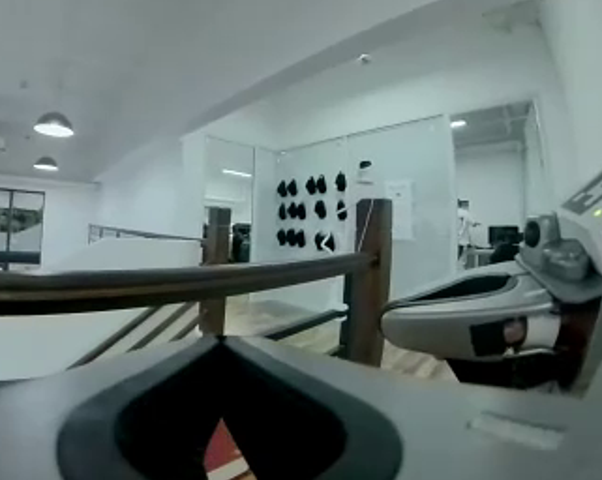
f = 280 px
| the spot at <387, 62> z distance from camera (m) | 2.98 |
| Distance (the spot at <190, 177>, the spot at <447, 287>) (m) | 3.30 |
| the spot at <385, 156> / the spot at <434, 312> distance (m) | 3.52 |
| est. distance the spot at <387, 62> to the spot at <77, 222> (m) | 5.40 |
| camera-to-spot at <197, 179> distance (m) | 3.15 |
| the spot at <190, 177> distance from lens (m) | 3.10 |
